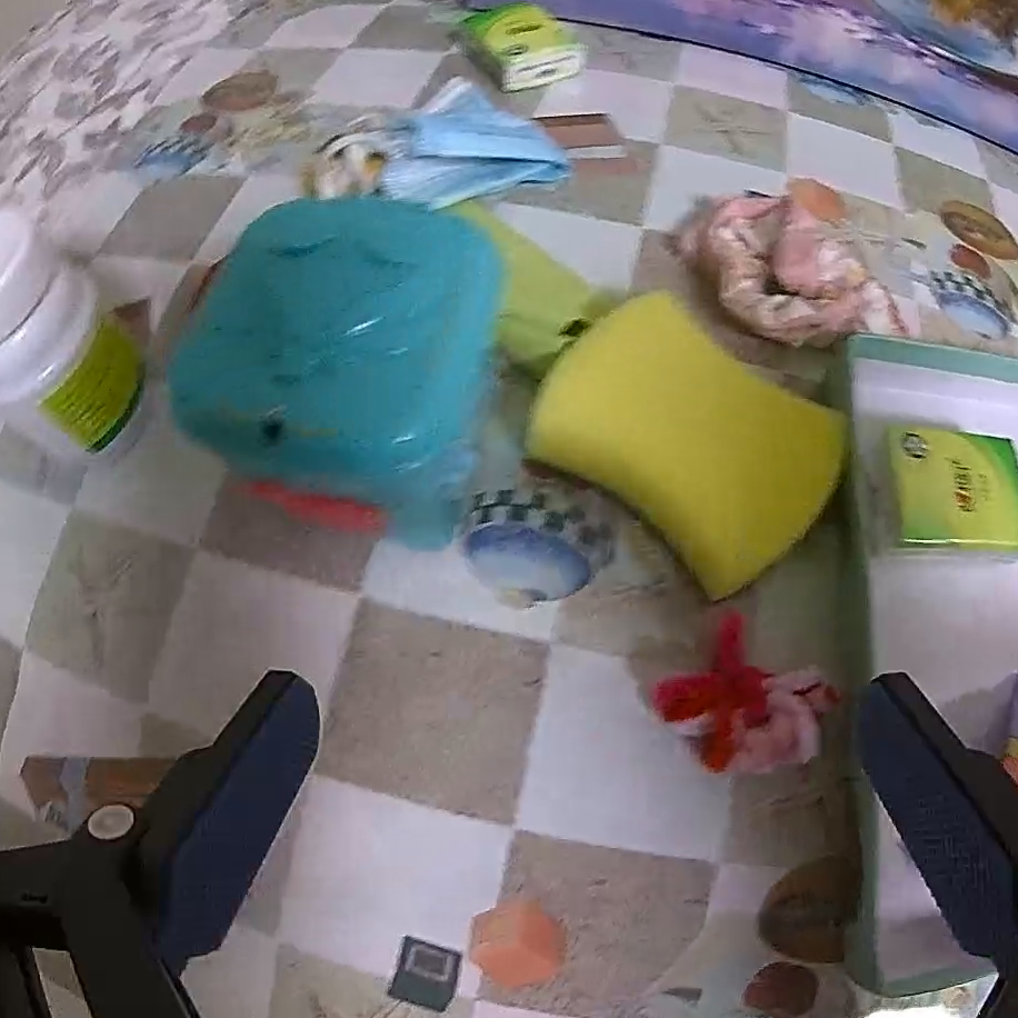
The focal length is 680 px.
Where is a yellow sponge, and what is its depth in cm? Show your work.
Position in the image: (687, 437)
Edges: (569, 348), (808, 531)
Apparent span = √((808 − 569)² + (531 − 348)²) = 301 px
Actual span ≈ 9.7 cm
Distance = focal length × actual span ÷ apparent span = 680 × 9.7 ÷ 301 = 21.9 cm
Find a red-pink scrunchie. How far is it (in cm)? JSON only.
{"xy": [742, 706], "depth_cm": 19.4}
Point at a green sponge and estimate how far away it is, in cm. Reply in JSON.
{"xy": [539, 280], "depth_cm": 25.1}
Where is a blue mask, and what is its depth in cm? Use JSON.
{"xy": [473, 138], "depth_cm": 25.3}
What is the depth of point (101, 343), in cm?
19.0
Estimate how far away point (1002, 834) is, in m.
0.064
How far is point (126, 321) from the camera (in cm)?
25.1
